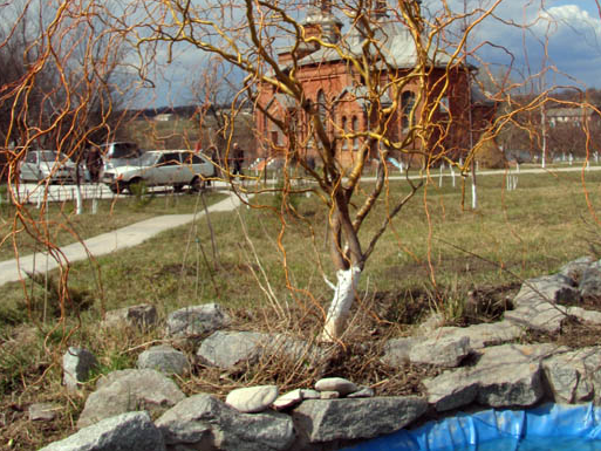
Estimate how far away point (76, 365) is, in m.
4.31
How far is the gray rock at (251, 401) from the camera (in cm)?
382.6
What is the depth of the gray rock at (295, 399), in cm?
396.3
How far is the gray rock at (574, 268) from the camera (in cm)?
690.0
